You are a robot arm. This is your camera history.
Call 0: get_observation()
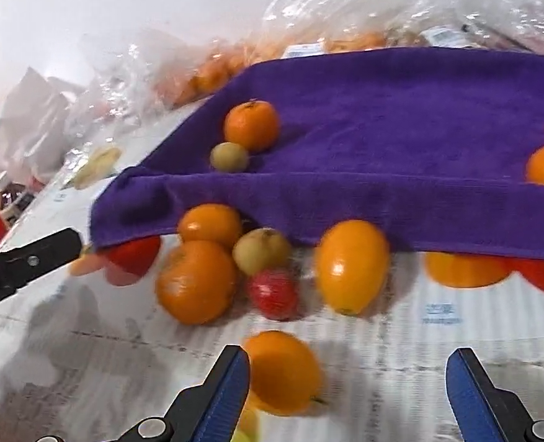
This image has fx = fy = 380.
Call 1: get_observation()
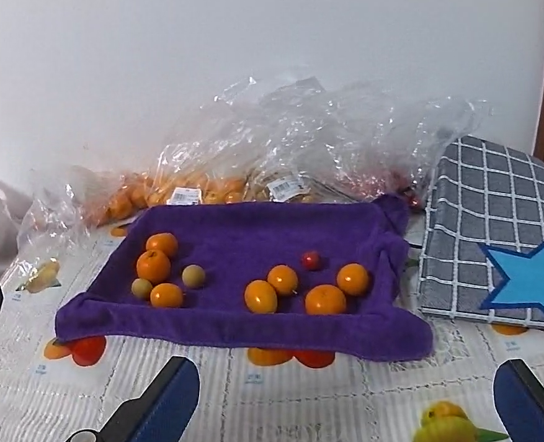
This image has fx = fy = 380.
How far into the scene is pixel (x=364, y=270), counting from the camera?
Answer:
38.5 centimetres
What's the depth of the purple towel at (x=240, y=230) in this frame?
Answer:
52.3 centimetres
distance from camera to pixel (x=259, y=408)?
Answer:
29.4 centimetres
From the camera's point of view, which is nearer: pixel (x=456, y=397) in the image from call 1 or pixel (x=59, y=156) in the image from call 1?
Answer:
pixel (x=456, y=397) in the image from call 1
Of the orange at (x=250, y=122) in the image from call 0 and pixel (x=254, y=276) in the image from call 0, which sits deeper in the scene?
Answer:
the orange at (x=250, y=122) in the image from call 0
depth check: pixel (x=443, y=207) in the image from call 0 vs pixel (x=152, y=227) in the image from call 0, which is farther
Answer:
pixel (x=152, y=227) in the image from call 0
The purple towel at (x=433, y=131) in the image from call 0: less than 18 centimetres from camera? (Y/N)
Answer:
N
